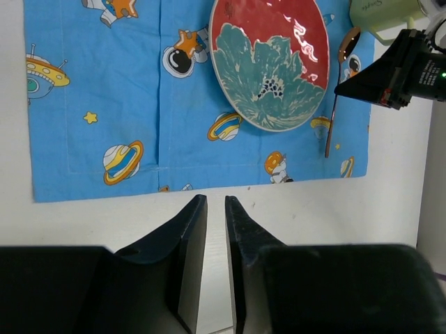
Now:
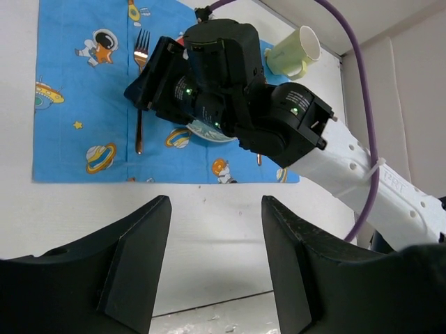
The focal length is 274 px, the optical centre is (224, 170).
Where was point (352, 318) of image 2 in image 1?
on the gripper
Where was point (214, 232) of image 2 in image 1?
hidden
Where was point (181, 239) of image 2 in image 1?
[222, 256]
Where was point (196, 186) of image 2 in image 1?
[245, 188]
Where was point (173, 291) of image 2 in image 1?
[209, 315]
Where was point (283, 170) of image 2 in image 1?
[350, 161]
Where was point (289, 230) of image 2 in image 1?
on the gripper
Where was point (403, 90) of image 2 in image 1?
out of view
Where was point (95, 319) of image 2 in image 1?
on the gripper
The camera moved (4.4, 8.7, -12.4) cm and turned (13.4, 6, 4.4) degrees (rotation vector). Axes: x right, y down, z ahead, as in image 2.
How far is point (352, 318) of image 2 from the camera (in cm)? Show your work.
Match in image 1: it moves with the camera, so can't triangulate
Depth by eye ~ 5.2 cm
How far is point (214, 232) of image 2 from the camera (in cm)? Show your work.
Match in image 1: hidden, so can't triangulate
Depth by eye ~ 50.6 cm
